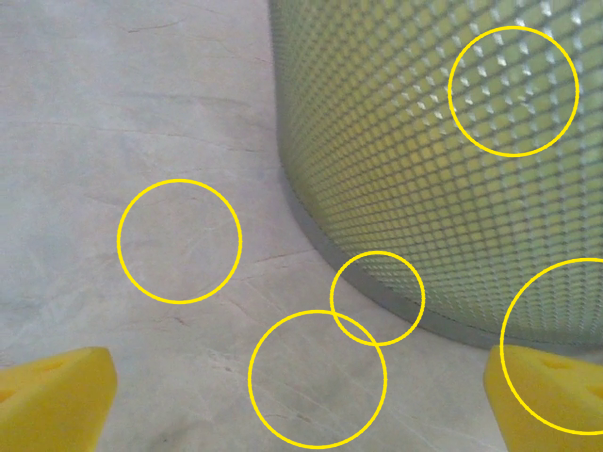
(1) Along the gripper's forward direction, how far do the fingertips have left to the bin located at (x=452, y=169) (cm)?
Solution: 1.5 cm
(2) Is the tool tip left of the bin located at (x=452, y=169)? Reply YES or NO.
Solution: YES
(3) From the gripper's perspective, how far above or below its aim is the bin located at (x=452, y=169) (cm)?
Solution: 4.7 cm up
